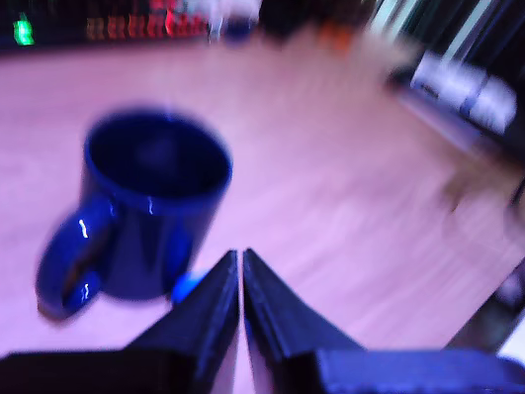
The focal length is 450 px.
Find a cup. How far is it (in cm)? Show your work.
Position in the image: (155, 170)
Edges: (108, 293), (174, 115)
Size in pixels = √((174 − 108)² + (293 − 115)²) = 190 px
Actual size ≈ 11.5 cm
Distance = focal length × actual size ÷ size in pixels = 450 × 11.5 ÷ 190 = 27.2 cm
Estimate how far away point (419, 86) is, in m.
0.585
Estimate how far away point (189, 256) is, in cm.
26.8
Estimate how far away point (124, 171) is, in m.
0.294
